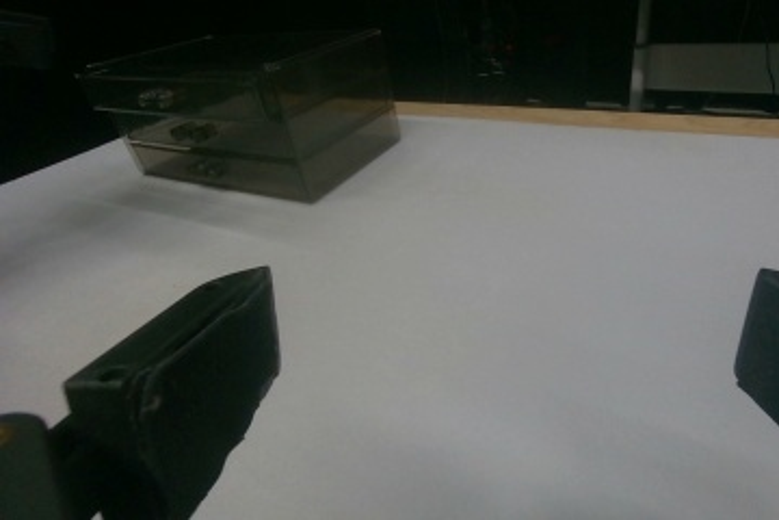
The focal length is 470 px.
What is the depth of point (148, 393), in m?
0.06
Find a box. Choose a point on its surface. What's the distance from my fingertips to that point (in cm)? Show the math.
Where the fingertips would meet: pixel (495, 287), depth ≈ 11.2 cm
Box: pixel (249, 113), depth ≈ 34.6 cm
Forward = object depth - fingertip depth = 34.6 - 11.2 = 23.4 cm
Right of the fingertips ≈ -16.2 cm
Down from the fingertips ≈ -11.4 cm
Total distance = √(forward² + right² + down²) = √(23.4² + (-16.2)² + (-11.4)²) = 30.7 cm
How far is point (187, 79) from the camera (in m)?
0.36
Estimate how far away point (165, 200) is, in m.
0.42
